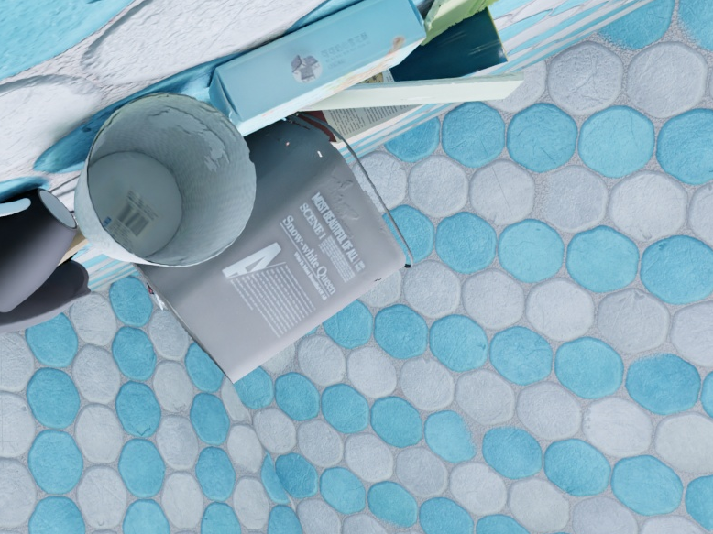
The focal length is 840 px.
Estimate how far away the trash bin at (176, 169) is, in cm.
71.0
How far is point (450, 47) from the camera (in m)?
0.902
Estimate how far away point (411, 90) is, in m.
0.902
